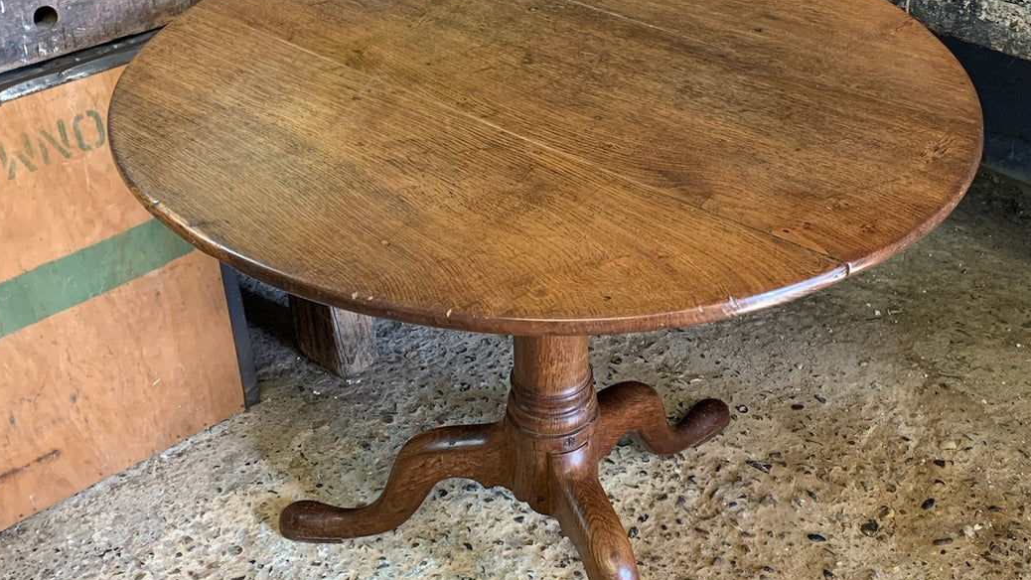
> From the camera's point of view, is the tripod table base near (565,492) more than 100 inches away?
no
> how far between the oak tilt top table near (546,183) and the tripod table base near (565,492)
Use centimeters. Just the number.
46.7
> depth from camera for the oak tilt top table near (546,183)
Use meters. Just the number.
1.569
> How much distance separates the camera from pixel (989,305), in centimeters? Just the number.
243.2
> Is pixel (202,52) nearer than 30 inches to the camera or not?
no
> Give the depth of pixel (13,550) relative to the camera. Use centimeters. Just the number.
205.2
